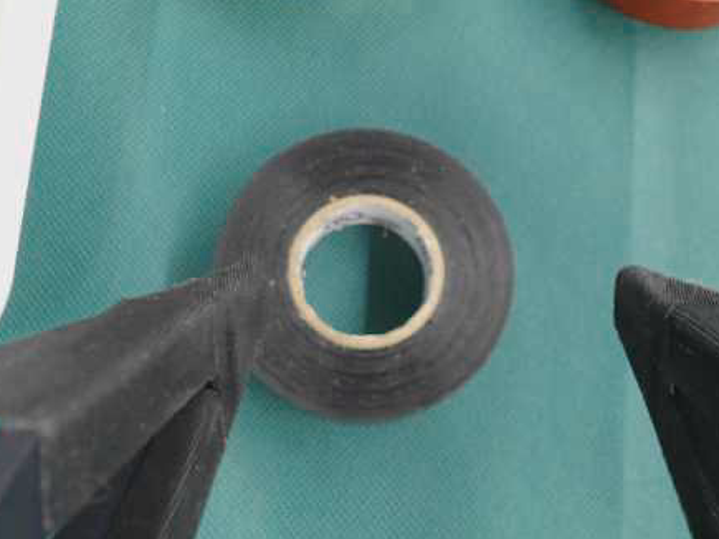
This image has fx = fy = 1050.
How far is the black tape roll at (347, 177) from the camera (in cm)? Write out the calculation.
True size ≈ 6.7 cm
Edge pixels: (323, 136), (419, 407)
Size in pixels = √((419 - 323)² + (407 - 136)²) = 288 px
Depth = focal length × true size / size in pixels = 1050 × 6.7 / 288 = 24.4 cm
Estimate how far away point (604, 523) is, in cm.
25.3
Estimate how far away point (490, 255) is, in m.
0.246
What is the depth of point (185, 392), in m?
0.133
